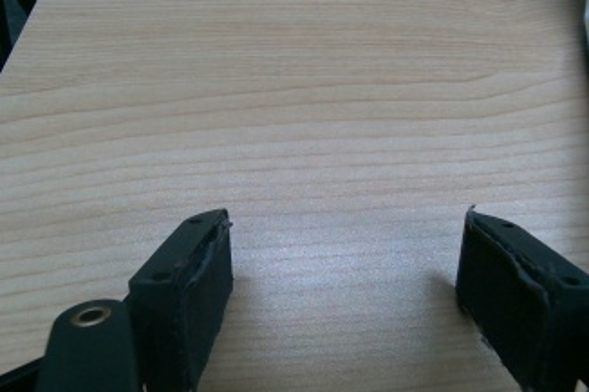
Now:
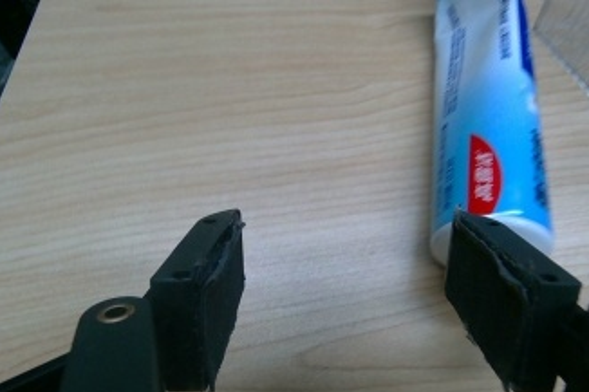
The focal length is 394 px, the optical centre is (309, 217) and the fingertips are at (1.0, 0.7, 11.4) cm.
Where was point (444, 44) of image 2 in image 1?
out of view
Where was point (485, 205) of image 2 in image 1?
out of view
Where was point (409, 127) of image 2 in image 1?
[558, 136]
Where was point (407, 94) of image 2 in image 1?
[549, 91]
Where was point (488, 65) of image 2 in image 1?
out of view
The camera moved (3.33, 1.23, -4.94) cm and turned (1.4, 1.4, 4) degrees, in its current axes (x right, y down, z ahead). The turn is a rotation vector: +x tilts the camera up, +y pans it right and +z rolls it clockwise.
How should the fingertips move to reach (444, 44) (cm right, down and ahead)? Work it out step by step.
In image 1: out of view, so can't triangulate
Estimated depth ≈ 19.7 cm
Right of the camera = (x - centre x) × depth / focal length = (444 - 309) × 19.7 / 394 = 6.8 cm
Down from the camera = (y - centre y) × depth / focal length = (44 - 217) × 19.7 / 394 = -8.7 cm
From the fingertips = (right, down, depth) - fingertips = (6.8, -8.7, 19.7) - (1.0, 0.7, 11.4) = (5.8, -9.4, 8.3) cm
Is that point where the fingertips would close? no
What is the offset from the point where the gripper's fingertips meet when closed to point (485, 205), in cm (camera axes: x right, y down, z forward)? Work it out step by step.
In image 1: out of view, so can't triangulate
Estimated depth ≈ 12.0 cm
Right of the camera = (x - centre x) × depth / focal length = (485 - 309) × 12.0 / 394 = 5.4 cm
Down from the camera = (y - centre y) × depth / focal length = (205 - 217) × 12.0 / 394 = -0.4 cm
From the fingertips = (right, down, depth) - fingertips = (5.4, -0.4, 12.0) - (1.0, 0.7, 11.4) = (4.4, -1.1, 0.6) cm
Is that point where the fingertips would close? maybe
